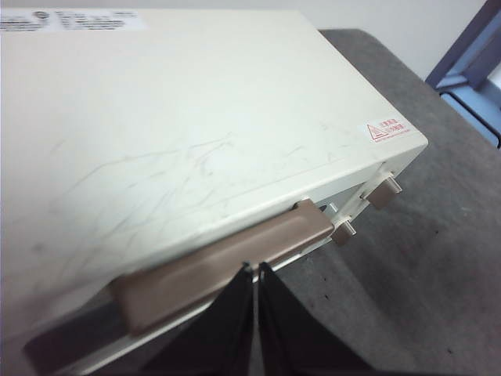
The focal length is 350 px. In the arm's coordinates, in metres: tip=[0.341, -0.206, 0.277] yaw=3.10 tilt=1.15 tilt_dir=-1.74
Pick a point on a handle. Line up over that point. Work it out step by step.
Handle: at (211, 271)
Spot straight below the gripper: (230, 309)
Offset right in the picture ≈ -0.009 m
Offset up in the picture ≈ 0.026 m
Picture right, in the arm's axes = (cos(yaw), sin(yaw)) = (cos(3.10), sin(3.10)) = (-0.999, 0.042)
Picture up, in the arm's axes = (-sin(yaw), cos(yaw)) = (-0.042, -0.999)
Move = offset right × picture right + offset up × picture up = -0.009 × (-0.999, 0.042) + 0.026 × (-0.042, -0.999) = (0.008, -0.026) m
Target = tip + move = (0.341, -0.206) + (0.008, -0.026) = (0.349, -0.232) m
Distance to move = √(0.008² + (-0.026)²) = 0.027 m
Lined up before the move (within 0.02 m)? 0.027 ≥ 0.02, so no
